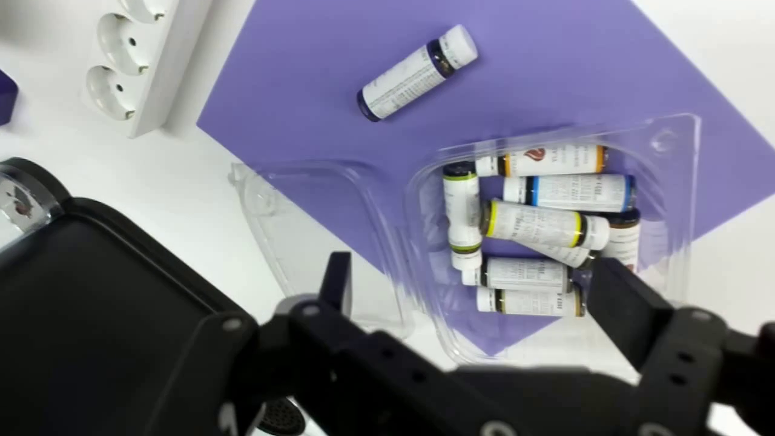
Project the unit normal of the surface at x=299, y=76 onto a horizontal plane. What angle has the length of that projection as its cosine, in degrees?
90

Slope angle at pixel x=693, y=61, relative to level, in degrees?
0

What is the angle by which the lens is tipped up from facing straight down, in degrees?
36

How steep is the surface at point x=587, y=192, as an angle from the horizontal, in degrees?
20

